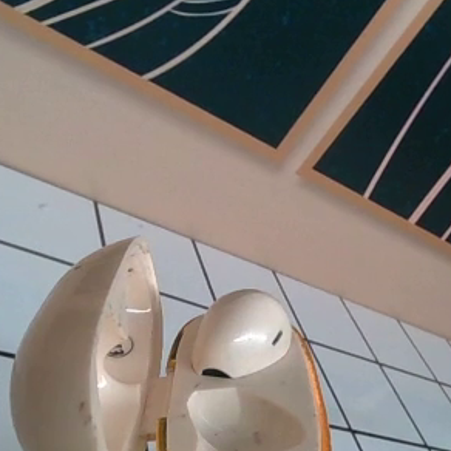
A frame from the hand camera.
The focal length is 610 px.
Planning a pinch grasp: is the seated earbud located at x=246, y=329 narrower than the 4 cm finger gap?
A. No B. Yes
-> B
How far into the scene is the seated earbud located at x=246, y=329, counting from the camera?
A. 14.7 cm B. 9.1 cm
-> B
